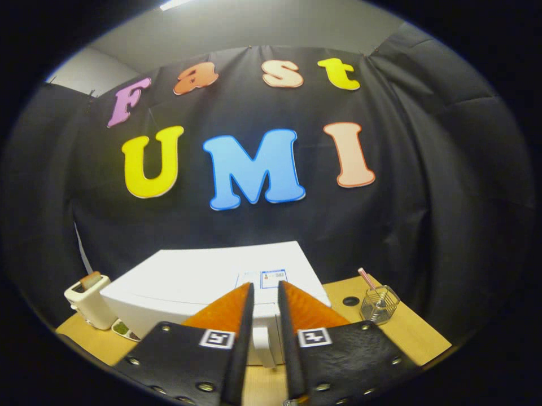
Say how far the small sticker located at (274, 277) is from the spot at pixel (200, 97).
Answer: 0.816 meters
